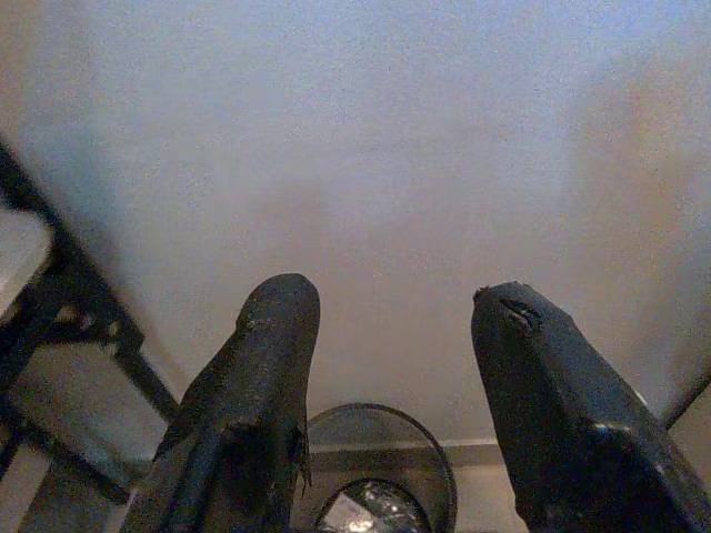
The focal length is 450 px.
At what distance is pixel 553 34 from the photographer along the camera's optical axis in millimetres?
323

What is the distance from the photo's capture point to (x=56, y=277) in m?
0.382

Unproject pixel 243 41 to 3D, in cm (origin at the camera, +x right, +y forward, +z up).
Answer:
(-8.2, 32.1, 16.0)

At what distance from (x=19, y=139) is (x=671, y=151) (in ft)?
1.795

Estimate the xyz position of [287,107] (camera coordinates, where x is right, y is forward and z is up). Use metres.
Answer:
(-0.057, 0.358, 0.126)

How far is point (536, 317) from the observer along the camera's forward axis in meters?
0.079

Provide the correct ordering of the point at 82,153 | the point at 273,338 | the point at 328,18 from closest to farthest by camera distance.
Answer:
the point at 273,338, the point at 328,18, the point at 82,153

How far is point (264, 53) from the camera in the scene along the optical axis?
32.8cm

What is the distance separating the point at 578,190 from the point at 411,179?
0.156 metres

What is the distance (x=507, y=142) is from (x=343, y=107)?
0.463 feet

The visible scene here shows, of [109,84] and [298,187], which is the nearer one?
[109,84]

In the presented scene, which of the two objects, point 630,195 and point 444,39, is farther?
point 630,195

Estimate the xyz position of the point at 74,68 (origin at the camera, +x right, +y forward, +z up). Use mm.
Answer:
(-208, 329, 145)

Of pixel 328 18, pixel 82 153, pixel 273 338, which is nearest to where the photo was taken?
pixel 273 338

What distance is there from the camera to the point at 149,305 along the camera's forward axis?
20.64 inches

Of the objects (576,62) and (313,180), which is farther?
(313,180)

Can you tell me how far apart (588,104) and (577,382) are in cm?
36.3

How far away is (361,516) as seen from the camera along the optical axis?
758mm

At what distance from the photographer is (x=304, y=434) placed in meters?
0.083

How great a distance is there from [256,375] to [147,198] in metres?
0.403

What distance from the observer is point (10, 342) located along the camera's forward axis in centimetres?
34.6

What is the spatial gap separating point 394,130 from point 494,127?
83mm

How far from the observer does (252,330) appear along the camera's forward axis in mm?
75
